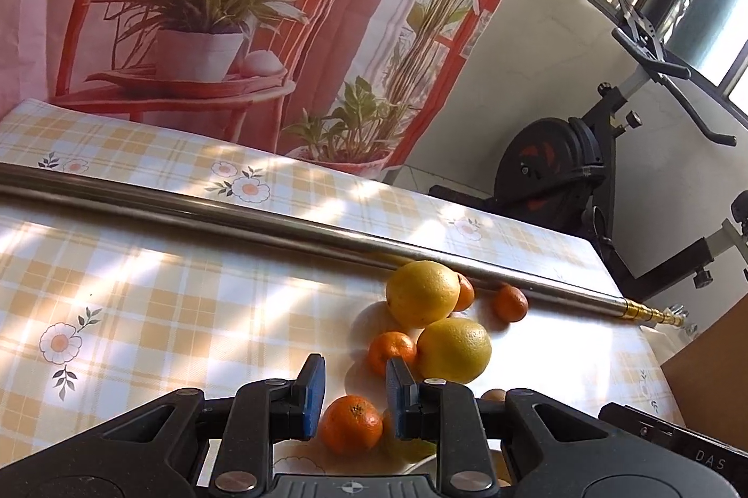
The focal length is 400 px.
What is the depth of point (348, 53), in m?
0.686
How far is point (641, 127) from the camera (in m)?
1.086
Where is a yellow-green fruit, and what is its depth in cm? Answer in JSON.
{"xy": [424, 290], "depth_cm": 30.3}
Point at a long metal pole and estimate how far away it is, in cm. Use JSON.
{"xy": [264, 227], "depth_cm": 31.7}
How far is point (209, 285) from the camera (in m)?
0.286
